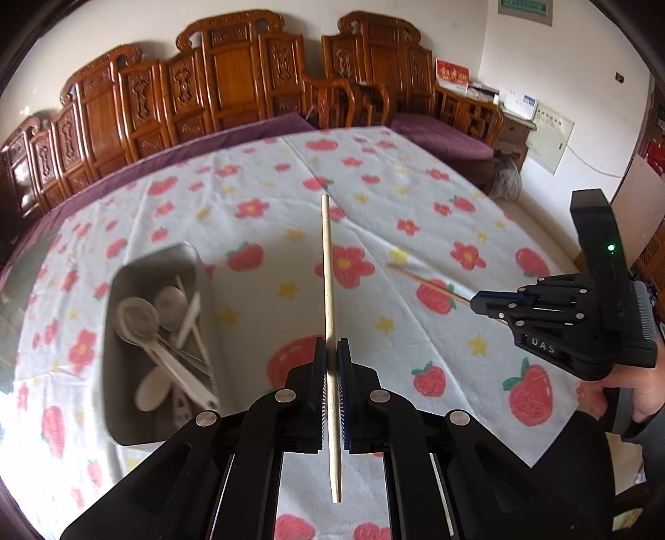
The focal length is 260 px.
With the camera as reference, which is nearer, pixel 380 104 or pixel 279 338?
pixel 279 338

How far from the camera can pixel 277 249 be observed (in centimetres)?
32.2

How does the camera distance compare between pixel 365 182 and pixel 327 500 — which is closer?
pixel 327 500

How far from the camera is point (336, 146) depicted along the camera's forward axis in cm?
54.1

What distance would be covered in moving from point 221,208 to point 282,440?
0.395m

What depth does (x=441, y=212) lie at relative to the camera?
0.387 m

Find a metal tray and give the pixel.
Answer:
(125,424)

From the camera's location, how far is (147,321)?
0.724 feet

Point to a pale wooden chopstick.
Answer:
(327, 270)

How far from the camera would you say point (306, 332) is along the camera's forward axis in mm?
251

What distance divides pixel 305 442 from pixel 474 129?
59.03 inches

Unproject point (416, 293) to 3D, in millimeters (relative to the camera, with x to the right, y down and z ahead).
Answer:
(97, 12, 284)

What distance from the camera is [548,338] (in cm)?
12.0

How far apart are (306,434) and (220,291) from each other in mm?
248

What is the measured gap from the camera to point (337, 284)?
0.289m

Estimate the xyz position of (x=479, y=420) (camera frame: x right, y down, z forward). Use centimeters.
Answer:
(14.3, 13.3, 19.1)

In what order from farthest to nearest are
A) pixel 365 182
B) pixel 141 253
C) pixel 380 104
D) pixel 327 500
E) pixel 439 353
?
pixel 380 104, pixel 365 182, pixel 141 253, pixel 439 353, pixel 327 500

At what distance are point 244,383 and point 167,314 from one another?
4.50 inches

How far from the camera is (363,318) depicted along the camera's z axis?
262 mm
